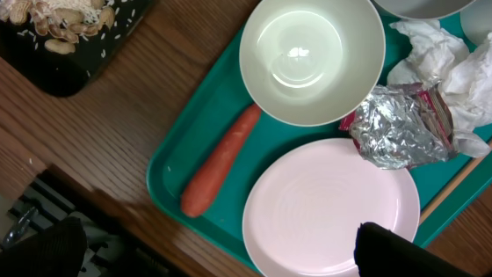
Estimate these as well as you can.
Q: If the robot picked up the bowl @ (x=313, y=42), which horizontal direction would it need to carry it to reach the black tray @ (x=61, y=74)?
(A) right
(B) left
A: B
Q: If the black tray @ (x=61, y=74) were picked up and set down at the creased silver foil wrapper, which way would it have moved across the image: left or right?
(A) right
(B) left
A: A
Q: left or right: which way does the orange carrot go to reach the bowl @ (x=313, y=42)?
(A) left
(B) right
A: B
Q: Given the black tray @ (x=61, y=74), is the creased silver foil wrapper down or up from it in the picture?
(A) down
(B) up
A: A
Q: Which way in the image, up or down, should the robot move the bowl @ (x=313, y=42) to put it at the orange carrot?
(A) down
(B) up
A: A
